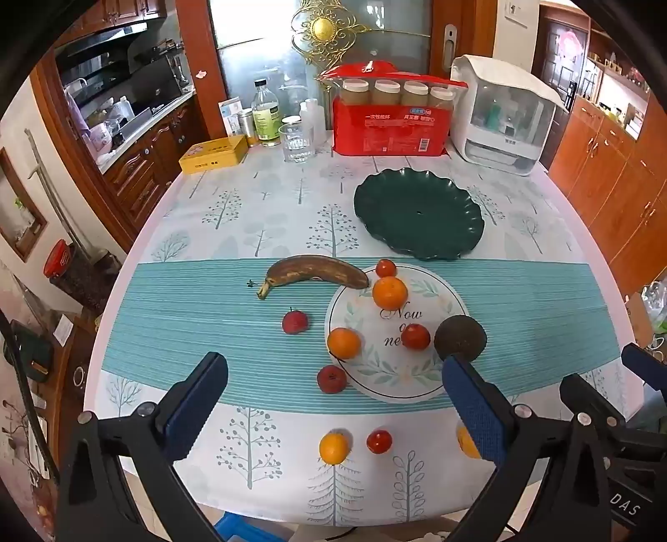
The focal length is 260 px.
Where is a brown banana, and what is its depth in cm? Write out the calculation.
Location: (290, 269)
Edge pixels: (265, 278), (360, 269)
Span in pixels = √((360 − 265)² + (278 − 269)²) = 95 px
Physical span ≈ 13.3 cm
Distance from the camera = focal length × physical span ÷ span in pixels = 260 × 13.3 ÷ 95 = 36.4 cm
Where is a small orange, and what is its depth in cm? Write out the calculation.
Location: (390, 292)
Edge pixels: (372, 293), (407, 293)
Span in pixels = 407 − 372 = 35 px
Physical span ≈ 4.7 cm
Distance from the camera = focal length × physical span ÷ span in pixels = 260 × 4.7 ÷ 35 = 34.9 cm
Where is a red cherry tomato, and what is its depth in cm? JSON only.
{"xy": [378, 441], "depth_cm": 23.2}
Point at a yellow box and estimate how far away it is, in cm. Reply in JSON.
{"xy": [225, 151], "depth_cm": 55.4}
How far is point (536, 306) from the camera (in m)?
0.327
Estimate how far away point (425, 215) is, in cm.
43.5
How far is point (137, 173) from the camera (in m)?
1.101
